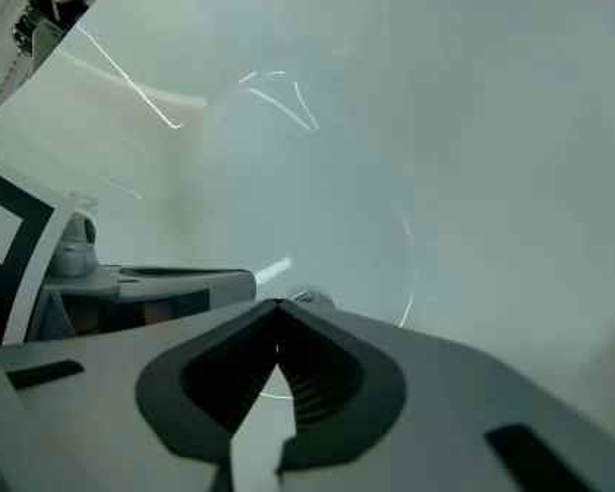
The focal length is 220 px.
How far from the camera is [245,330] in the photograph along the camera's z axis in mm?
83

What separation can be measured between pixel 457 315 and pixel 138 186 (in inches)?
21.90

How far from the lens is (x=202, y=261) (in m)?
0.354

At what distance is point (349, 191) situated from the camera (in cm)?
26.7

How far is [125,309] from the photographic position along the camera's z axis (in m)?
0.080

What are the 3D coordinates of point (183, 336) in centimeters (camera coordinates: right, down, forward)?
(-4.2, 3.4, 7.1)

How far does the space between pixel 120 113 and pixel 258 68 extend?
0.401m

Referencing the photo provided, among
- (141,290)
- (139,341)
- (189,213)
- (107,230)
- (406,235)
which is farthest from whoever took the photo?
(189,213)

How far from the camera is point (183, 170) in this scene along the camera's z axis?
447 mm

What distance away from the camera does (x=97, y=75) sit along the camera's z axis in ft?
1.116

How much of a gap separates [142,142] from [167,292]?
0.547 metres

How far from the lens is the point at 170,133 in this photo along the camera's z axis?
497 millimetres

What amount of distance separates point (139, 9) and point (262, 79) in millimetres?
514

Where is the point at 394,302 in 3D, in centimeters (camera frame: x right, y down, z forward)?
(9.1, 6.1, 23.4)

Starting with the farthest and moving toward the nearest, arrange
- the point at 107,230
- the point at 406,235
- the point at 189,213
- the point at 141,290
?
the point at 189,213, the point at 107,230, the point at 406,235, the point at 141,290

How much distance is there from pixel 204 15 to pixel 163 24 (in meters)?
0.143

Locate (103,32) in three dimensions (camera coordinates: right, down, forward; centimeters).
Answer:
(-61.1, -61.5, 29.2)

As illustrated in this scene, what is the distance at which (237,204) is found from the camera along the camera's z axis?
363 millimetres

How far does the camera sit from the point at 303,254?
0.963 feet

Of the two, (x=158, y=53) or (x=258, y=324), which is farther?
(x=158, y=53)

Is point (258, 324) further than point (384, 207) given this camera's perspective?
No

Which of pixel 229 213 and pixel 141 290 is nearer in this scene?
pixel 141 290

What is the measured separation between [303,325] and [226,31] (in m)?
0.714
